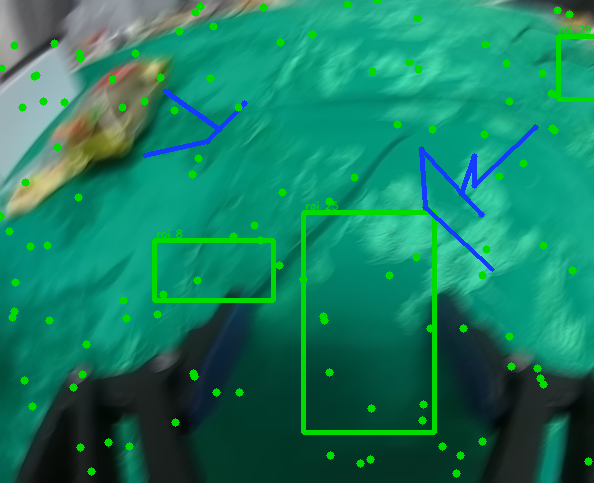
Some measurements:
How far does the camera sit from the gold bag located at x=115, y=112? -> 8.0 inches
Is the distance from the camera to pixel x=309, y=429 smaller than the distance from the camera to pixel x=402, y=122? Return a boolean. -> True
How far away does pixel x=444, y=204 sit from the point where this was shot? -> 5.8 inches
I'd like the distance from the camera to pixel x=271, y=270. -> 5.7 inches
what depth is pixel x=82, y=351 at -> 5.3 inches
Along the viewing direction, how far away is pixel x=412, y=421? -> 3.7 inches
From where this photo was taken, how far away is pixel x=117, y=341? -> 5.3 inches
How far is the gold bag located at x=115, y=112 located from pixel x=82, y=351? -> 6.7 inches
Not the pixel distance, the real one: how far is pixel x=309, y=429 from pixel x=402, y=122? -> 7.1 inches
